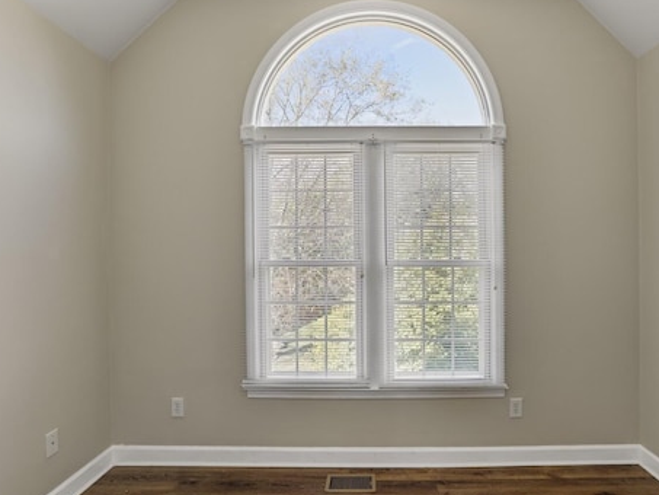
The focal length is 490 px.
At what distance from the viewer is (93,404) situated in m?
2.86

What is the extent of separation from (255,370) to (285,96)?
1.64 meters

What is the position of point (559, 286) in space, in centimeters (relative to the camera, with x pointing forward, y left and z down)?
(278, -135, 23)

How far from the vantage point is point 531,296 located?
9.17ft

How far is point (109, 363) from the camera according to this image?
302 centimetres

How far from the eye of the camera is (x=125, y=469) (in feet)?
9.59

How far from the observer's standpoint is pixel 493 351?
280 cm

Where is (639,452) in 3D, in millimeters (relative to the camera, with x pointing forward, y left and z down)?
(2692, -1817, 1199)

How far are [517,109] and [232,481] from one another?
105 inches

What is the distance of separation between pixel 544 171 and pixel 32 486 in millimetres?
3075

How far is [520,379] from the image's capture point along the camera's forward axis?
2791mm

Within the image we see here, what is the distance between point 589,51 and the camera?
2805 millimetres

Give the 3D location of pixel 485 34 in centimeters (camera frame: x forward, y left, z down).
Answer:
(287, -92, -125)

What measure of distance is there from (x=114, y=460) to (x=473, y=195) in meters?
2.63

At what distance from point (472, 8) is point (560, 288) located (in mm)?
1726

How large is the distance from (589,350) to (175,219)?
2.55 meters

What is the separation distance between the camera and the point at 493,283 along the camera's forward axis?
2.81 m

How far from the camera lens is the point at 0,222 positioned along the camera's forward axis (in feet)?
7.31
